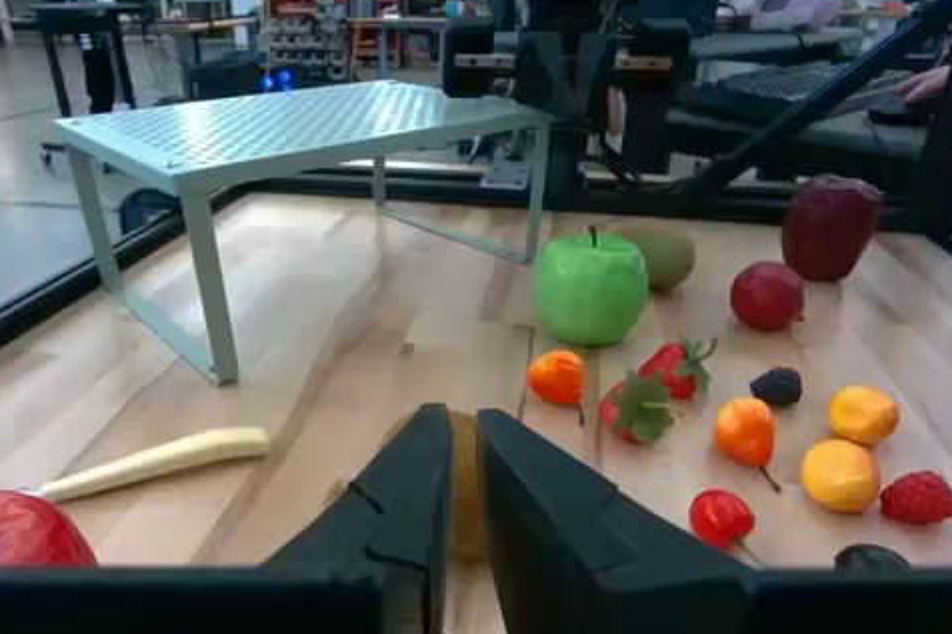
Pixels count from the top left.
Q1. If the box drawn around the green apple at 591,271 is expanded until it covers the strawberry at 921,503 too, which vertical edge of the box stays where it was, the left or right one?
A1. Left

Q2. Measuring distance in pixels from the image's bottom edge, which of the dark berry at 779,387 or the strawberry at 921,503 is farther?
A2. The dark berry

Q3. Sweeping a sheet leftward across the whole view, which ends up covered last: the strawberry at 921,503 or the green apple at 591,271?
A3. The green apple

